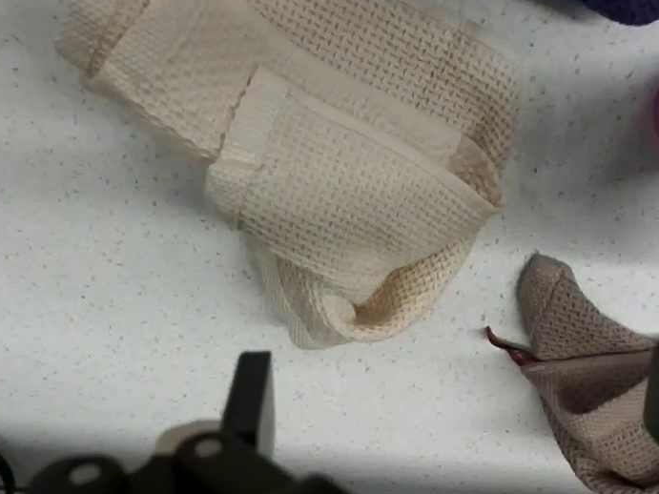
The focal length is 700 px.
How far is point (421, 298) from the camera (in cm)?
38.6
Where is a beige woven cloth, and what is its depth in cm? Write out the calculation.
Location: (317, 84)
Endpoints: (207, 177), (421, 3)
Size in pixels = √((421 − 207)² + (177 − 3)²) = 276 px
True size ≈ 12.4 cm
Distance = focal length × true size ÷ size in pixels = 700 × 12.4 ÷ 276 = 31.4 cm
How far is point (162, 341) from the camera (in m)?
0.46
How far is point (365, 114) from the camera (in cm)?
32.9
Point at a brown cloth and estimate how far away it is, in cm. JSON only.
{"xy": [587, 370], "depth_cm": 41.1}
